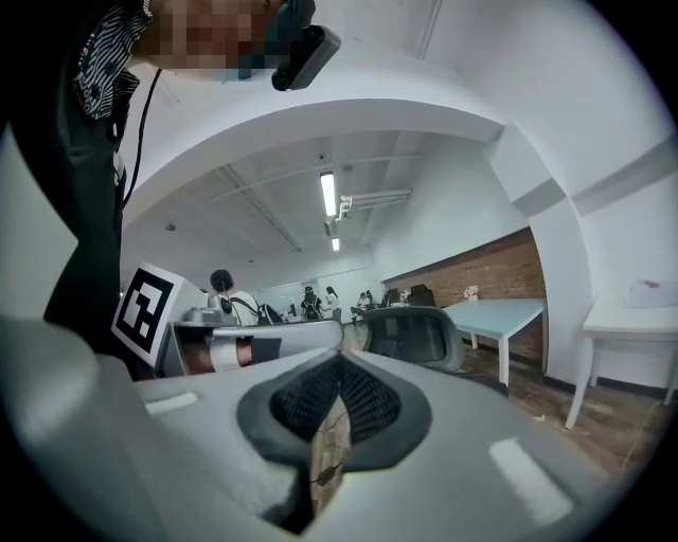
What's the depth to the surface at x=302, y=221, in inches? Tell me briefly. Relative to the camera, the surface at x=302, y=221 sits at a depth of 171 inches.
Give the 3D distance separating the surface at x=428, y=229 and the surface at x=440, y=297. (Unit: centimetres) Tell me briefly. The 3D distance between the surface at x=428, y=229 and the surface at x=440, y=297 comes to 133 centimetres.
